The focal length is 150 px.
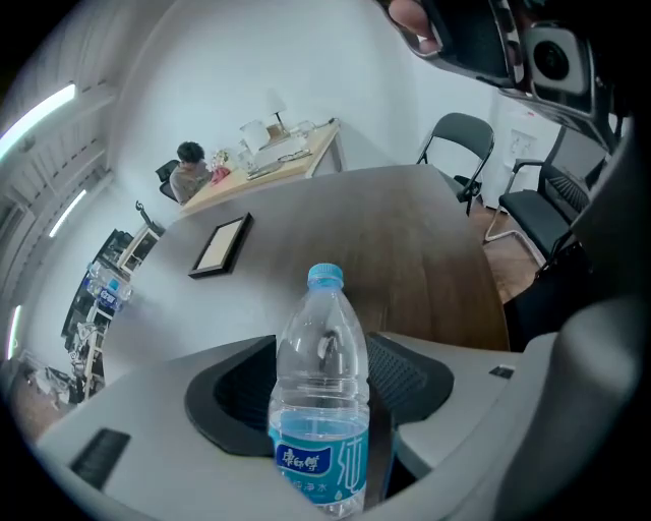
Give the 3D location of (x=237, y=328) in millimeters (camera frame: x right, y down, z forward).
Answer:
(-103, 83, 161)

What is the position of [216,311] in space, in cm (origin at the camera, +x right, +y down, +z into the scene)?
(-15.1, 7.5, 18.5)

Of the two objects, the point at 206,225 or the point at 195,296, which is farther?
the point at 206,225

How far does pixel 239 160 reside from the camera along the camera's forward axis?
508 mm

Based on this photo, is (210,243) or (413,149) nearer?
(210,243)

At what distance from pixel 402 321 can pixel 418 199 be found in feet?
0.627

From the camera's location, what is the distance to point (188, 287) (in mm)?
240

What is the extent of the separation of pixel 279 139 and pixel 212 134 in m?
1.487

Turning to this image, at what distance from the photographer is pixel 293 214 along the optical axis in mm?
273

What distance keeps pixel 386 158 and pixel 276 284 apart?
1518 millimetres

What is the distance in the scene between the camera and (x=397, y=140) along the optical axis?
3.448 feet

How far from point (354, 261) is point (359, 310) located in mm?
60

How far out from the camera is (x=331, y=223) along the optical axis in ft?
0.751

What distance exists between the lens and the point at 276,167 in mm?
500

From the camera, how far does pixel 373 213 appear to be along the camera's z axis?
0.218 metres

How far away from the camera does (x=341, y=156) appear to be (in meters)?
1.160

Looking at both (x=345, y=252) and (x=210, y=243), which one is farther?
(x=210, y=243)
